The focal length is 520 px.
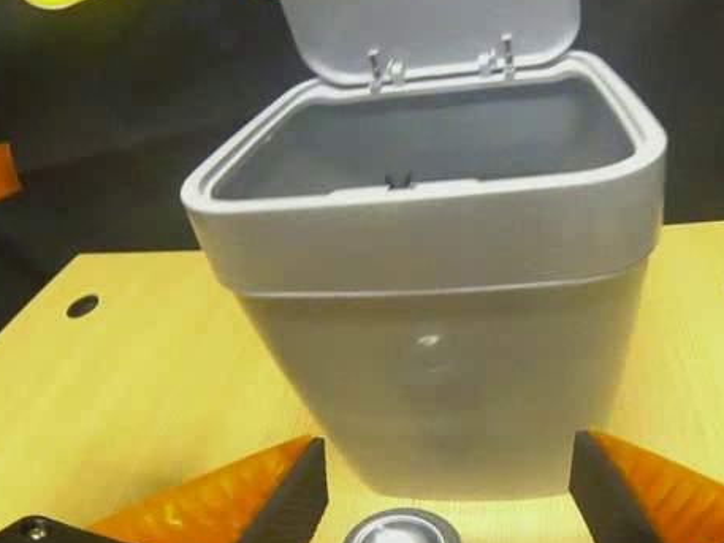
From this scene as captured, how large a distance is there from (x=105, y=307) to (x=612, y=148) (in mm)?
659

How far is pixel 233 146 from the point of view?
0.249 metres

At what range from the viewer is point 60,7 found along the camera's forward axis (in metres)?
0.509

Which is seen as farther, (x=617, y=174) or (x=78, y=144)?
(x=78, y=144)

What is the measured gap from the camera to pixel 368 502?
0.351 metres

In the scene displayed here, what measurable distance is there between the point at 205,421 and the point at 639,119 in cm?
44.1

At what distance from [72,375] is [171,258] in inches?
10.22

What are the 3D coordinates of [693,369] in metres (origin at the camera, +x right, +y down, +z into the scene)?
(0.289, 0.108, 0.374)

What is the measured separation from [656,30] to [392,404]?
0.540m

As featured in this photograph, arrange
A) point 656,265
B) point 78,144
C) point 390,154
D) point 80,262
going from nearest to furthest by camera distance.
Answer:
1. point 390,154
2. point 656,265
3. point 78,144
4. point 80,262

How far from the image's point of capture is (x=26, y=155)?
0.687m

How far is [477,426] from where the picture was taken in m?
0.256

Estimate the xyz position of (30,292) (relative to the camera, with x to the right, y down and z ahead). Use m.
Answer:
(-0.654, 0.060, 0.832)

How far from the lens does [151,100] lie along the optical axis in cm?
60.7

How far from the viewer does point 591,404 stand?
0.757 ft

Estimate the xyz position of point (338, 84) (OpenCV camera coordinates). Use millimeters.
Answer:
(-20, -141, 320)

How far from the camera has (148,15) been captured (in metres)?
0.529

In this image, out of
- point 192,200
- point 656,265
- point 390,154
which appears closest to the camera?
point 192,200

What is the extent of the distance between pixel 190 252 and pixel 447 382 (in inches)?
22.77

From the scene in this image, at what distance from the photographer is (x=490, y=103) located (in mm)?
305

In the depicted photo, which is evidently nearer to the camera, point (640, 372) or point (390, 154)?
point (390, 154)

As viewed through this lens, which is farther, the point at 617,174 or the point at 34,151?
the point at 34,151

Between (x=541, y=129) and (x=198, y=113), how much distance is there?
0.472 meters
